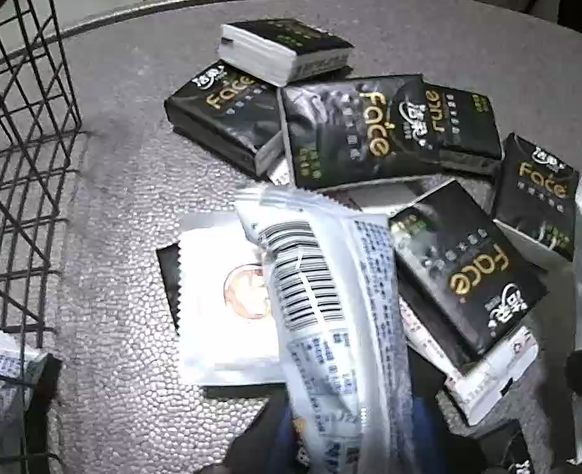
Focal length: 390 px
How far does pixel (375, 141) lie from the point of view of this shot (inches)? A rough figure will do. Reply in plain English.
About 6 inches.
I want to know how far the white snack packet at (331, 327) is from the camera. Use inches. A rough figure will do. Reply in plain English.
I'd say 4 inches.
I'd like to know the distance between the white snack packet at (331, 327) and pixel (490, 72). Use inches. A rough figure will do. Reply in plain English.
~9 inches
What's the 3D distance pixel (375, 141) to pixel (196, 152) (inches)? A rough figure will do. Reply in plain English.
It comes to 4 inches.
Please tell me the depth of pixel (264, 412) as seen from the camera. Use inches. A rough figure will do. Reply in plain English.
Pixel (264, 412) sits about 4 inches away.
closest to cam between pixel (490, 72) and pixel (368, 79)? Reply in plain English.
That would be pixel (368, 79).
How much is the distance from pixel (553, 447) to pixel (160, 315) (inches)? A rough figure will do. Reply in plain English.
7 inches
Work out how far pixel (196, 152) is from the camera's viewpoint. Use inches. A rough figure will do. Reply in plain English.
Roughly 7 inches.
